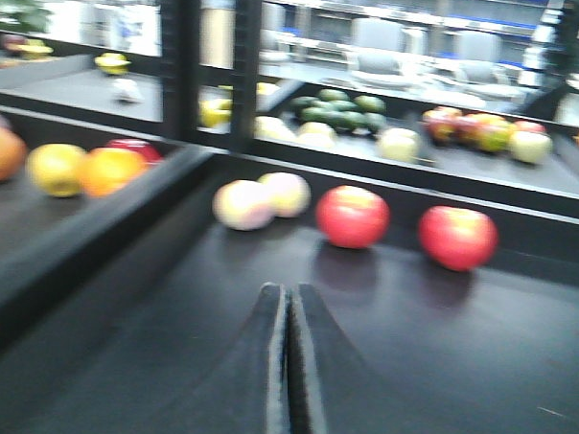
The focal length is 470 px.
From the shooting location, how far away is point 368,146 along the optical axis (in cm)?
121.7

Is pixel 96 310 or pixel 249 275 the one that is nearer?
pixel 96 310

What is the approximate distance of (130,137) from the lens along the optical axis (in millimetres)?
885

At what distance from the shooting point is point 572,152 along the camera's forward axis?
1290 mm

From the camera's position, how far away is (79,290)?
0.518 metres

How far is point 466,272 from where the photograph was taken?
28.13 inches

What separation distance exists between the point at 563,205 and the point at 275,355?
92.4 centimetres

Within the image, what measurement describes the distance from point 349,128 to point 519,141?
446 millimetres

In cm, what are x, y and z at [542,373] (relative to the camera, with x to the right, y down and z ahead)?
(27.9, 17.3, 53.5)

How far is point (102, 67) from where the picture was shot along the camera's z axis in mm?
1711

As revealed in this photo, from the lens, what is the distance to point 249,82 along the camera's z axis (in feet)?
2.695

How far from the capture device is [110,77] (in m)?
1.594

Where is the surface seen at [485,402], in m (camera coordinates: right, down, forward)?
(0.196, 0.186, 0.484)

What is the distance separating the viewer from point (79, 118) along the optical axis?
3.309 ft

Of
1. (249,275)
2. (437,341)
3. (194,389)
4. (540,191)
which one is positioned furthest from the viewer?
(540,191)

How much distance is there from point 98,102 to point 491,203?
1.038 m

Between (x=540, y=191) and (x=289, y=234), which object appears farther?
(x=540, y=191)

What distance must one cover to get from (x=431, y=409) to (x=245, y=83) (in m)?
0.585

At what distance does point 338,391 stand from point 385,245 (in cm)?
69.7

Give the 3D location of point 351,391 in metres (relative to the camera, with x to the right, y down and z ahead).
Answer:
(0.009, 0.026, 0.073)

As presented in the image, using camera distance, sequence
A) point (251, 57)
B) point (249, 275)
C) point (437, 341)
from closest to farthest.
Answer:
point (437, 341) < point (249, 275) < point (251, 57)

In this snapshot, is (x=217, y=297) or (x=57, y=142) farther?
(x=57, y=142)

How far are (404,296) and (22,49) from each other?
1.645m
